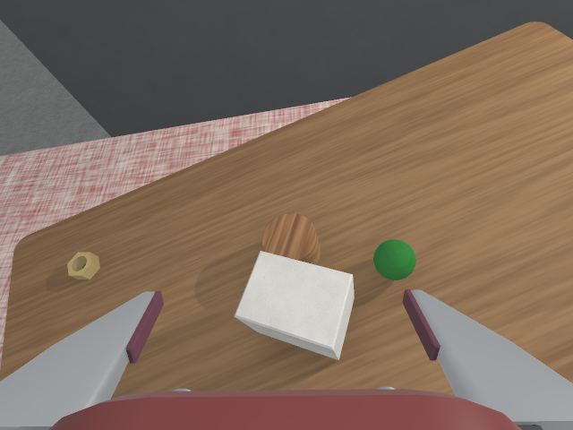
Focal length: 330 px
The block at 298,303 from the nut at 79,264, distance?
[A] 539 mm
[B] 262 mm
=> [B]
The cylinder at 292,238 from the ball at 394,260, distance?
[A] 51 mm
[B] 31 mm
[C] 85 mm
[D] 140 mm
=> [C]
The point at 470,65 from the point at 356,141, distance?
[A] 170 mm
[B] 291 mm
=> [A]
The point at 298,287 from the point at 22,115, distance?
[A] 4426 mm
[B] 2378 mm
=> [B]
